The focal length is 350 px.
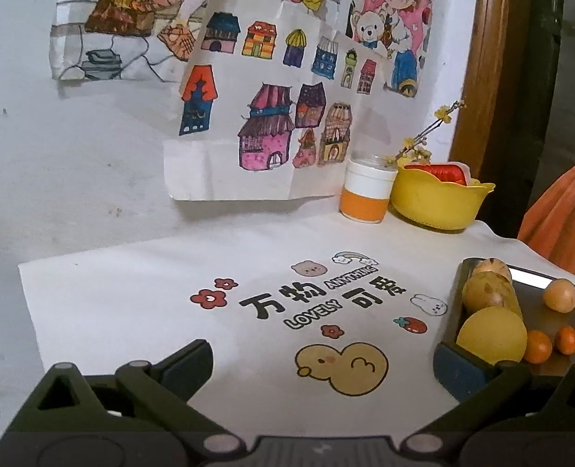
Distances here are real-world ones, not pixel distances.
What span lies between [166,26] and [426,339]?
1.295 feet

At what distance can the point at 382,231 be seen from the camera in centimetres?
52.9

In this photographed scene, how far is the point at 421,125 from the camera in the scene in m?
0.698

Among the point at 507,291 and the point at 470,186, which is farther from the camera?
the point at 470,186

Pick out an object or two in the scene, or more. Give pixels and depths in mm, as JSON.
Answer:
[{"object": "white printed cloth", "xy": [143, 289], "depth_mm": 282}]

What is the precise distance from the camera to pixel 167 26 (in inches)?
11.74

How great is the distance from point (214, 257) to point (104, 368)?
18.8 centimetres

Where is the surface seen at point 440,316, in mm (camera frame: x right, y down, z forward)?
(150, 81, 308)

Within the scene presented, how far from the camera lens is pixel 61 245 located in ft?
0.998

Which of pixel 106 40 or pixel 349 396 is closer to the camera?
pixel 349 396

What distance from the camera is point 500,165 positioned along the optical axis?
75.5 centimetres

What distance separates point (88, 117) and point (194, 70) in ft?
0.407

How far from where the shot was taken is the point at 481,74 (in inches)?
23.71

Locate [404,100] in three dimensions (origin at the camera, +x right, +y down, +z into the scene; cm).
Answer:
(22.5, -26.8, 62.1)

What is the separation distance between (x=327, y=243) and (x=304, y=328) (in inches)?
7.69

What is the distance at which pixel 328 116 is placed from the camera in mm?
492

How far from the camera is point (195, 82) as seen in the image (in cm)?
34.6

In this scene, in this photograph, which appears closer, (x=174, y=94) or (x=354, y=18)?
(x=174, y=94)
